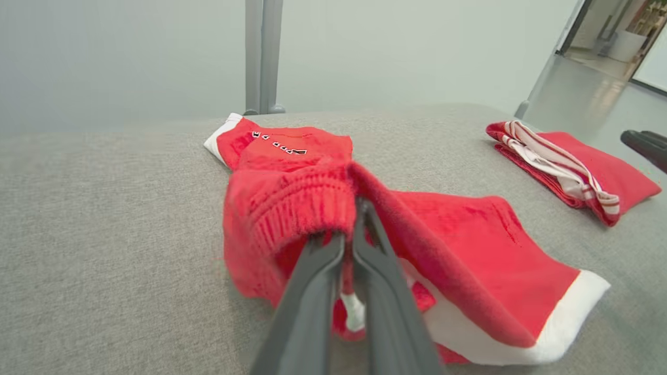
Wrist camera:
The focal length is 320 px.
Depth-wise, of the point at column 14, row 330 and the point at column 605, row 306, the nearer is the point at column 14, row 330.
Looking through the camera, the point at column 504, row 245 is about 0.27 metres away.
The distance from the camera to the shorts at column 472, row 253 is 0.26 metres.
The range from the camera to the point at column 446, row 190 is 0.33 metres.
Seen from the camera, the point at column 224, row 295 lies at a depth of 0.20 metres.
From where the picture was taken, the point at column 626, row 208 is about 0.38 metres away.
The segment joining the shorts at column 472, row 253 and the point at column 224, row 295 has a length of 0.19 metres.
